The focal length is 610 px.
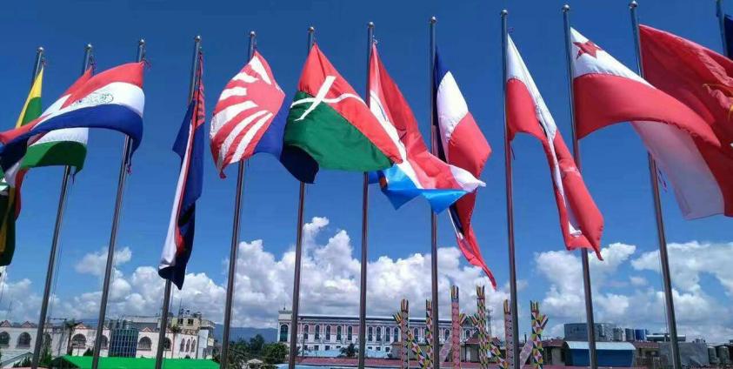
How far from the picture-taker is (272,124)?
12109 mm

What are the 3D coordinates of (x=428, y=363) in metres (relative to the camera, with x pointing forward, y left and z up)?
(33.06, -3.33, -9.65)

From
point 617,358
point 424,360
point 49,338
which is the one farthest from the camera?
point 49,338

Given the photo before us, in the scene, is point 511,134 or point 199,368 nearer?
point 511,134

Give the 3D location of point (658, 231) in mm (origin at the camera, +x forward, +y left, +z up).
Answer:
(11789, -5627, -913)

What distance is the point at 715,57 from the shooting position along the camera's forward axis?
38.1 feet

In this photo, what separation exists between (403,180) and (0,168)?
8.46m

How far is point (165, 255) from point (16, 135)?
3.81 meters

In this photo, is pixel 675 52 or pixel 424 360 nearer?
pixel 675 52

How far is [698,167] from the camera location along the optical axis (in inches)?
454

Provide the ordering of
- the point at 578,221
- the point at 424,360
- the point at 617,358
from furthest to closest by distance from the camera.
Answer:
the point at 617,358
the point at 424,360
the point at 578,221

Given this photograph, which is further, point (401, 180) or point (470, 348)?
point (470, 348)

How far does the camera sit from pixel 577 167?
1202cm

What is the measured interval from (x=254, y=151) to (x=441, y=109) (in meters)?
4.21

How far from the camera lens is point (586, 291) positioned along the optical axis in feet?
38.8

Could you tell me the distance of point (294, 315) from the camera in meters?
12.4

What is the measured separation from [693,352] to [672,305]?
61.3 metres

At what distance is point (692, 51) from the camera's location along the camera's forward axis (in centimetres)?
1177

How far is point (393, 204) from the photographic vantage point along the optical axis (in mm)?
12008

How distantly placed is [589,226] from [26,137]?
10749 millimetres

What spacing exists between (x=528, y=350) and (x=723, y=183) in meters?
18.3

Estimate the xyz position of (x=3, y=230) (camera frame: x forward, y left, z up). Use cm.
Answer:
(1309, 777, -98)

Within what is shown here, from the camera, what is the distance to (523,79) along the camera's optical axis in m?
12.8
